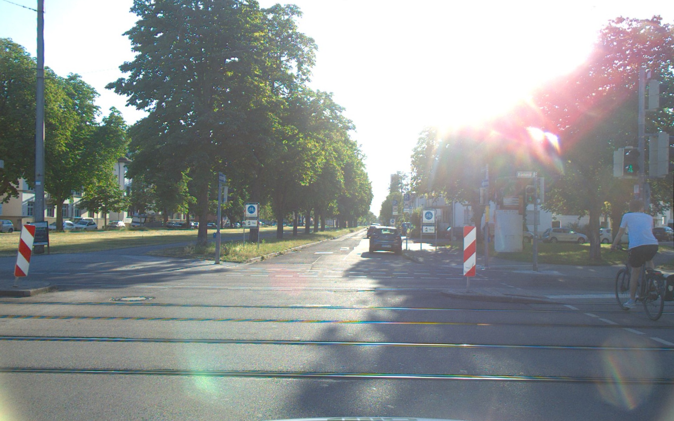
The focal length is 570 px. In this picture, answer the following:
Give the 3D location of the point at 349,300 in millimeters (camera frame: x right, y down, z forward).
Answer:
(127, 1719, 10963)

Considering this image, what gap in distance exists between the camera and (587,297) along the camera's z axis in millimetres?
11525

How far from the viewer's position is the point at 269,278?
15.8m

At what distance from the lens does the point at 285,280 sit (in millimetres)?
15331

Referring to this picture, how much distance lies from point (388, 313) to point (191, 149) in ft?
56.9

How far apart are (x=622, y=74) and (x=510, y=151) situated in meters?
5.46

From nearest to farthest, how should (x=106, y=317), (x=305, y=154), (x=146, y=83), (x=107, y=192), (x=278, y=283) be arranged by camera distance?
(x=106, y=317) → (x=278, y=283) → (x=146, y=83) → (x=305, y=154) → (x=107, y=192)

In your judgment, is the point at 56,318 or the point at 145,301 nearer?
the point at 56,318

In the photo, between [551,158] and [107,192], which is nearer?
[551,158]

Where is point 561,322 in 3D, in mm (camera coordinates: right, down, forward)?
(3336, 1681, 8638)

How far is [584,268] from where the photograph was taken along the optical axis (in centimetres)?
2024

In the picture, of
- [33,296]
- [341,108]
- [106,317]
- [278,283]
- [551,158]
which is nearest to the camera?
[106,317]

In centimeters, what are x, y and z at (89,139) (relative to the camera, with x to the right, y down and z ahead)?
(-2666, -682, 5977)

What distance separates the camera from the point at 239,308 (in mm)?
9778

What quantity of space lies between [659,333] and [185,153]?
20.8 m

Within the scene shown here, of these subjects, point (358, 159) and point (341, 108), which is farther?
point (358, 159)

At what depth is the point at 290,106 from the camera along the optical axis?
34644mm

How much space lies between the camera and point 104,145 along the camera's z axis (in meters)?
58.8

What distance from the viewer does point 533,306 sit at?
34.0 feet

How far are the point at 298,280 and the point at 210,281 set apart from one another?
230 cm

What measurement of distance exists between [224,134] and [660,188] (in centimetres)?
3094

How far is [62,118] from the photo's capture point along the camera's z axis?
1913 inches

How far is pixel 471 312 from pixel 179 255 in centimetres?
1677
